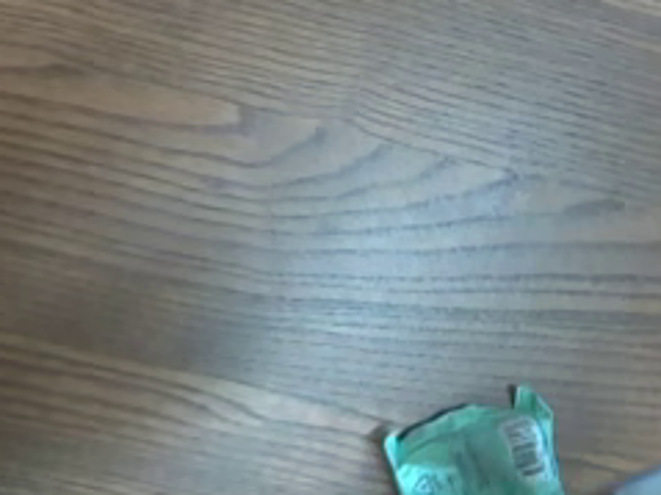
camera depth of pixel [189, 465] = 0.40 meters.
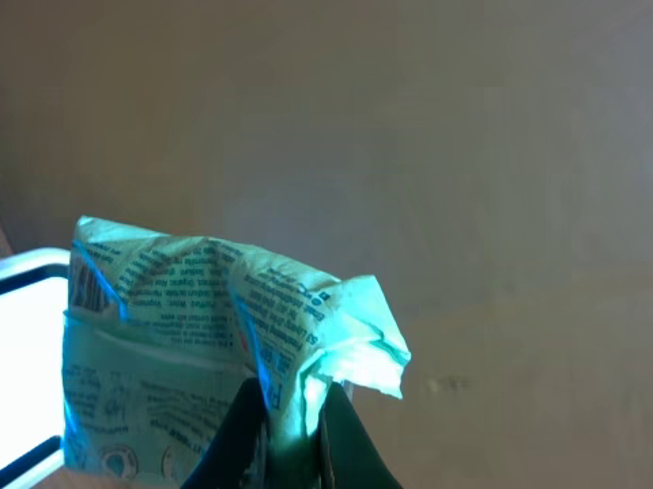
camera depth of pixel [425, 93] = 0.21 meters.
